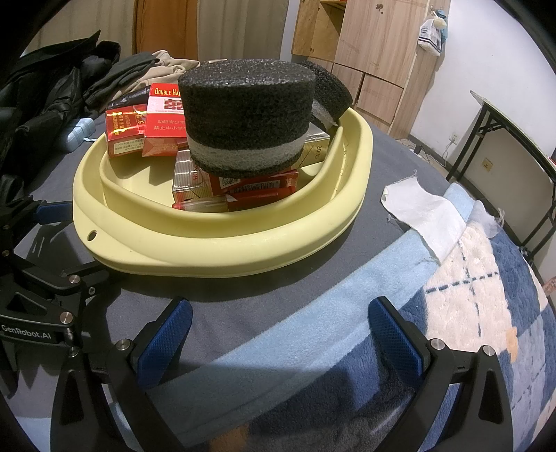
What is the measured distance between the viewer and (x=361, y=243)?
0.165 meters

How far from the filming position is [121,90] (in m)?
0.264

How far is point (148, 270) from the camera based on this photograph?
98 millimetres

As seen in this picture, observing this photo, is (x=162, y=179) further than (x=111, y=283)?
Yes

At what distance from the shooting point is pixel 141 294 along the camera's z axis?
0.120m

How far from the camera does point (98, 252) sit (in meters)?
0.088

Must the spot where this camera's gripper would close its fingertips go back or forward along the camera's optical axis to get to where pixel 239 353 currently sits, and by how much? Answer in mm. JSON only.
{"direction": "back", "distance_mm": 23}

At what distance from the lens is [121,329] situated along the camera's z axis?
0.339 feet

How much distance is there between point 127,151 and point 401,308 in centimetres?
28.4

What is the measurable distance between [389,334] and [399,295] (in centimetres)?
5.4

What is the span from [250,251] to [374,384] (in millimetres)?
108

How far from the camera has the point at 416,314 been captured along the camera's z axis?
0.426 ft

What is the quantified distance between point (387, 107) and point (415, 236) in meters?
1.581

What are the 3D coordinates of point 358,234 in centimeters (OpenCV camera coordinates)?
(6.6, -0.2, 17.0)

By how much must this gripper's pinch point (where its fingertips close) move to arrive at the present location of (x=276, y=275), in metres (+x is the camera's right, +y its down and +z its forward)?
(-0.002, -0.011, 0.014)

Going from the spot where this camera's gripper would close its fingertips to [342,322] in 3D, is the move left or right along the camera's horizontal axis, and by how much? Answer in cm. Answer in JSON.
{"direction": "right", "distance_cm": 3.8}

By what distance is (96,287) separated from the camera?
98 mm

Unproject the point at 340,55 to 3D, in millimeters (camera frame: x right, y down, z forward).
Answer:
(502, -1476, 1244)

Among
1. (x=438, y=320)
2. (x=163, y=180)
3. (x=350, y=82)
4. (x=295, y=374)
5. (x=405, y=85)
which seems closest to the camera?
(x=295, y=374)

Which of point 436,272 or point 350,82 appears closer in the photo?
point 436,272

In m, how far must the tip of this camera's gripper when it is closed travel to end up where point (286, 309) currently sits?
0.010

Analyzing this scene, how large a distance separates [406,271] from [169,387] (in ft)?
0.586

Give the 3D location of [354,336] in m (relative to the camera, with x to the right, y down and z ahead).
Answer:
(0.046, 0.060, 0.115)

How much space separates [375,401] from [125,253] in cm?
16.5

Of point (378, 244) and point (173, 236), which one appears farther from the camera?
point (378, 244)

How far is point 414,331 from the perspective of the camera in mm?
77

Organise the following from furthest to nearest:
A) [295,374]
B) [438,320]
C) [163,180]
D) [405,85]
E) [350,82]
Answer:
[350,82] → [405,85] → [163,180] → [438,320] → [295,374]
